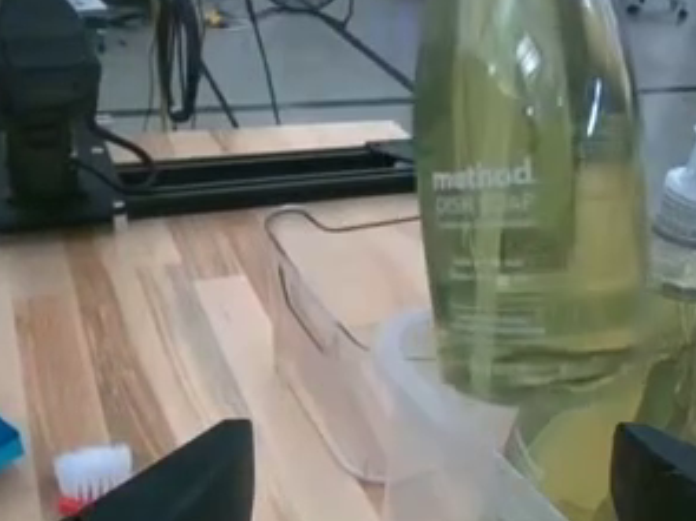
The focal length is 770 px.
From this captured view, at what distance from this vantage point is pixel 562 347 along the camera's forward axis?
0.847ft

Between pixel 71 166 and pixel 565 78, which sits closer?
pixel 565 78

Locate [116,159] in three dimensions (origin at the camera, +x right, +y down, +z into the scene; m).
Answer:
(-0.222, -0.096, 0.750)

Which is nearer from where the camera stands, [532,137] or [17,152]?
[532,137]

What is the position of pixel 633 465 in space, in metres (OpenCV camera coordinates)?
(0.037, 0.027, 0.097)

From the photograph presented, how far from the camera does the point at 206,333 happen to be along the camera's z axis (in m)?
0.56

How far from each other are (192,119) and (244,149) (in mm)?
818

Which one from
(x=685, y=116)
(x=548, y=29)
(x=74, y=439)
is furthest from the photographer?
(x=685, y=116)

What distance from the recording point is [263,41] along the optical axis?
4115mm

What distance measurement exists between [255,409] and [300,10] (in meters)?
4.29

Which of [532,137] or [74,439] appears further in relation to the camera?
[74,439]

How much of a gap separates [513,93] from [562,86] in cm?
1.8

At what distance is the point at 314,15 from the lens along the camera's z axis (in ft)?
14.70

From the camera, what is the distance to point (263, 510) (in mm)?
428

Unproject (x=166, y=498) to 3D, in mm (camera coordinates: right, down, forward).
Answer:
(-19, 25, 78)

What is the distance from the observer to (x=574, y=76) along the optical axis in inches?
10.15

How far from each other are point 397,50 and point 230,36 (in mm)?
891

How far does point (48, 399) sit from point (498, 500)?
32.5 cm

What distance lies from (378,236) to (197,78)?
0.95m

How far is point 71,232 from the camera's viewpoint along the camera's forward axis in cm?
65.6

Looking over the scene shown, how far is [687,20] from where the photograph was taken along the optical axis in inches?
217.47

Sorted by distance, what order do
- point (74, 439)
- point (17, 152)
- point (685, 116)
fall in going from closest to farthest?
point (74, 439) < point (17, 152) < point (685, 116)

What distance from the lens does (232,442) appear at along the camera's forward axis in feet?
0.32
